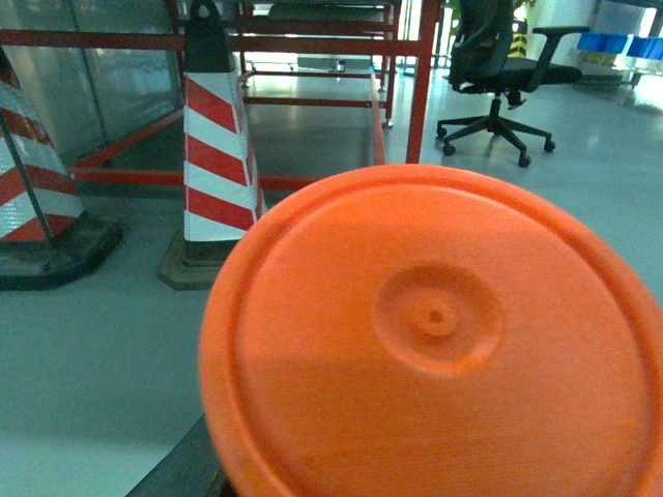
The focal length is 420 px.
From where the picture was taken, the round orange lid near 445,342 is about 6.8 cm away.
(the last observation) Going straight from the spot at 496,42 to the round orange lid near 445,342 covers 214.4 cm.
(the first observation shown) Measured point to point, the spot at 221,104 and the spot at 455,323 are 103.9 cm apart.
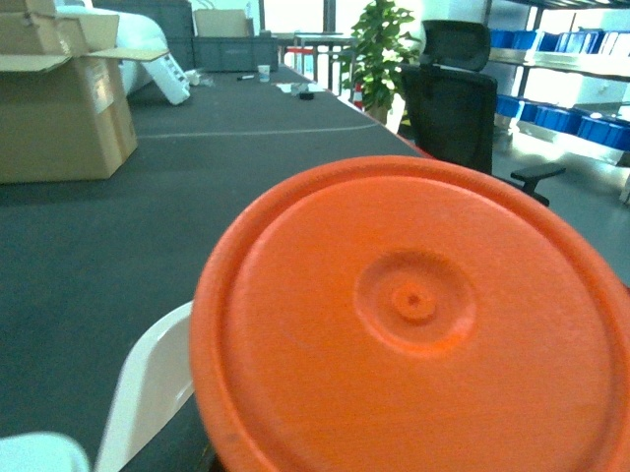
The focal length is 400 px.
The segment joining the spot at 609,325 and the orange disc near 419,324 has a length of 3.2 cm.
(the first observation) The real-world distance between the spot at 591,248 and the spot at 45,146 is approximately 134.7 cm.
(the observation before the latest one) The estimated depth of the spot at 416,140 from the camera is 130.5 cm.
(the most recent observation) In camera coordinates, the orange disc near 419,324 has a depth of 7.0 cm.
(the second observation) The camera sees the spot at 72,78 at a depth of 76.7 cm.
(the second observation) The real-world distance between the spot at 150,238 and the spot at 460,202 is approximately 67.4 cm.
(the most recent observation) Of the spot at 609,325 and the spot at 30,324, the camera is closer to the spot at 609,325.
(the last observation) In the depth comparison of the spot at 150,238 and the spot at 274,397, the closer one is the spot at 274,397.
